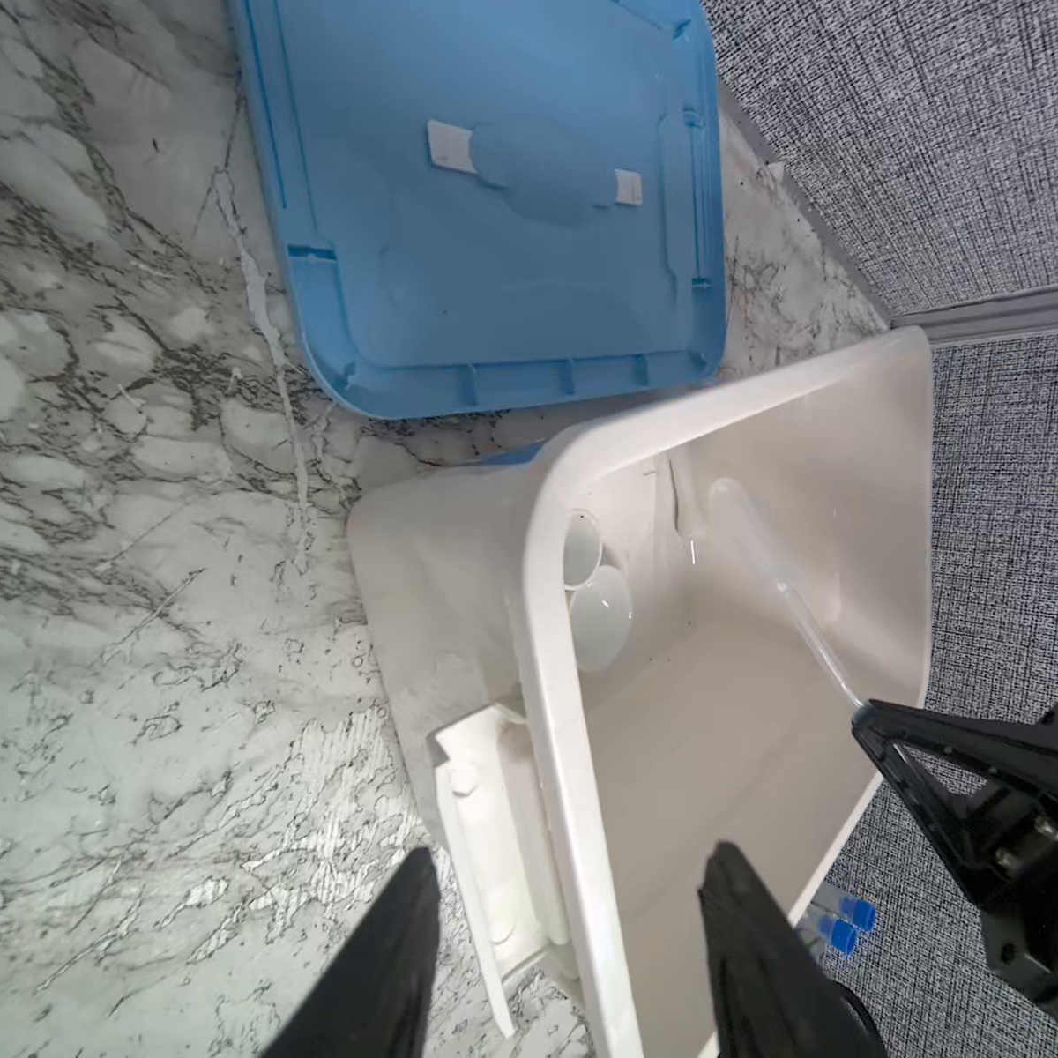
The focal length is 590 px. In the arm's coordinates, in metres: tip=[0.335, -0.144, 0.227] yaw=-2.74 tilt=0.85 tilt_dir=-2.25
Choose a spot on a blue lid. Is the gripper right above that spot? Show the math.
Blue lid: at (488, 145)
Where the gripper would land: (192, 635)
Offset right in the image ≈ 0.147 m
Offset up in the image ≈ 0.226 m
Image right, in the arm's axes = (cos(yaw), sin(yaw)) = (cos(-2.74), sin(-2.74)) = (-0.920, -0.391)
Image up, in the arm's axes = (-sin(yaw), cos(yaw)) = (0.391, -0.920)
Move = offset right × image right + offset up × image up = 0.147 × (-0.920, -0.391) + 0.226 × (0.391, -0.920) = (-0.047, -0.265) m
New position = tip + move = (0.335, -0.144) + (-0.047, -0.265) = (0.288, -0.409) m
Distance to move = √((-0.047)² + (-0.265)²) = 0.269 m
Lined up (within 0.02 m)? 0.269 ≥ 0.02, so no
